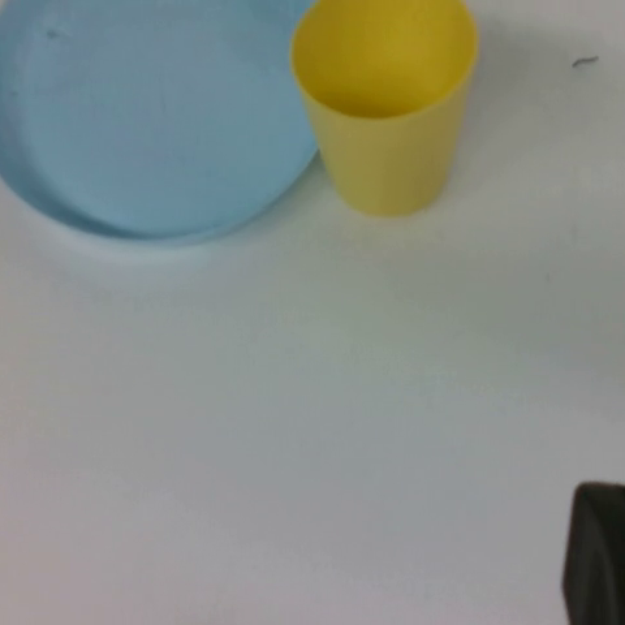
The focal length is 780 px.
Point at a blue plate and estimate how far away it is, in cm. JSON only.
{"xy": [138, 124], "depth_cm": 43.0}
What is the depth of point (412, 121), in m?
0.320
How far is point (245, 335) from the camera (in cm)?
37.6
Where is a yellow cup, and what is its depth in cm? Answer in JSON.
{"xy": [384, 102], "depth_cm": 39.2}
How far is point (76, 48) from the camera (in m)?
0.457
